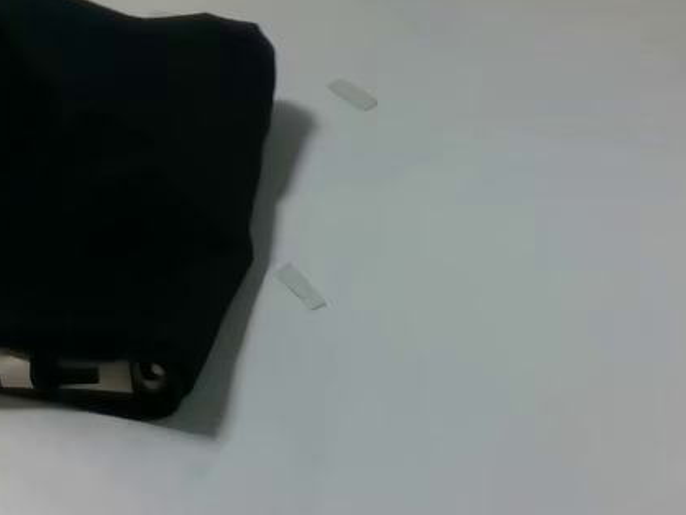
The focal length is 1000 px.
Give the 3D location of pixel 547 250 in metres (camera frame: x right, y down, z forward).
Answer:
(0.104, -0.004, 0.510)

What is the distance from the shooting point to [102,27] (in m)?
0.491

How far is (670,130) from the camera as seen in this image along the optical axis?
1.885 feet

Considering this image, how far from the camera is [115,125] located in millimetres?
474

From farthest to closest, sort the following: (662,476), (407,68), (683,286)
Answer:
(407,68), (683,286), (662,476)

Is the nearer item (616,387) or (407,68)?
(616,387)

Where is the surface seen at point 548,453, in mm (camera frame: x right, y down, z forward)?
(89, 85, 431)

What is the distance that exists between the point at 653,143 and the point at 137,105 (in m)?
0.286

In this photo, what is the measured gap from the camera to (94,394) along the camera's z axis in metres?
0.430

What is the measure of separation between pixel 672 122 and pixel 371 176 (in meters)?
0.179

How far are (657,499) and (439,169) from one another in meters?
0.211

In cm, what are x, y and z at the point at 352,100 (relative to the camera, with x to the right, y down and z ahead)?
(0.5, -9.1, 58.3)

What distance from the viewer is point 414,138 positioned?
0.563m

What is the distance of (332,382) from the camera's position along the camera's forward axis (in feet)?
1.481

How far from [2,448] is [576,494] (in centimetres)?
24.3

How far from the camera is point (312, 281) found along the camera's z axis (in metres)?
0.491

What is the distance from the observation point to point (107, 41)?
0.490 meters

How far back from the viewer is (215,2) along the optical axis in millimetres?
642

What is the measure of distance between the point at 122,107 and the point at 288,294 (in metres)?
0.119

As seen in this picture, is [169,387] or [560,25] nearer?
[169,387]

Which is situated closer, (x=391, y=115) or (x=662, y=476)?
(x=662, y=476)

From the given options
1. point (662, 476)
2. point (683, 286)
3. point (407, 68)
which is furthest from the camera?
point (407, 68)

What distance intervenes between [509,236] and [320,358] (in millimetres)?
124
